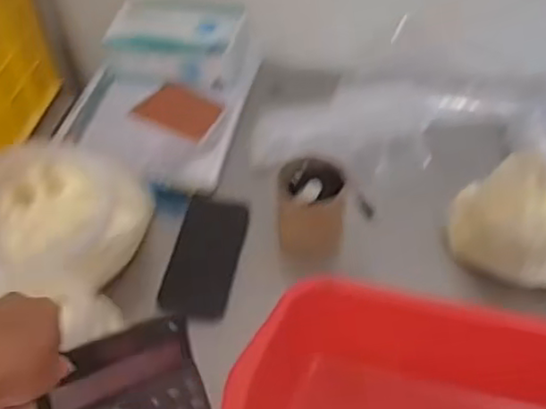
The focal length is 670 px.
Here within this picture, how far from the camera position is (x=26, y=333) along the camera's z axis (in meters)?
0.419

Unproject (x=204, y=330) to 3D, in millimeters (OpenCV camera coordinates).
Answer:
(-79, 145, 766)

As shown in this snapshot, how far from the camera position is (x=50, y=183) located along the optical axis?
0.759m

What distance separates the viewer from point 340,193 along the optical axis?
79.1 centimetres

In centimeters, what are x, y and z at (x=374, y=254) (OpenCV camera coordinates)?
(13.4, 6.6, 87.7)

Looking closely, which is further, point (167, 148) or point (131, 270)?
point (167, 148)

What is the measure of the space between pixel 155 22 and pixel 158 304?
0.454m

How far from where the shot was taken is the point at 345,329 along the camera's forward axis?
23.26 inches

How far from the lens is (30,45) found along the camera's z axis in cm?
108.3

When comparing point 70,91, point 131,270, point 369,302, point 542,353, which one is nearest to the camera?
point 542,353

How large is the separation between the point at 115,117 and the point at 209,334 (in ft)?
1.233

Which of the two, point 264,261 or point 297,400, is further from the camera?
point 264,261

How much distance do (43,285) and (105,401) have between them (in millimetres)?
148

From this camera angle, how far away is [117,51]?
100.9 centimetres

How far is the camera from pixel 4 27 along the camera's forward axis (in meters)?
1.019

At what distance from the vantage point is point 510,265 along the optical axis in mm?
748

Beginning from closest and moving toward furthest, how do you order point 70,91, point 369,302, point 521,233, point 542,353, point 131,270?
point 542,353 < point 369,302 < point 521,233 < point 131,270 < point 70,91

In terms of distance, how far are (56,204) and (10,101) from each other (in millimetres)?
380

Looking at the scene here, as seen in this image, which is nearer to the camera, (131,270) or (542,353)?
(542,353)

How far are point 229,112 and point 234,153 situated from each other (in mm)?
81

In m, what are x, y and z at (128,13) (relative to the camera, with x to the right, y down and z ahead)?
(-0.220, -0.290, 1.015)

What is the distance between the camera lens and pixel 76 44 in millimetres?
1100

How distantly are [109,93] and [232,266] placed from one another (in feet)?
1.326
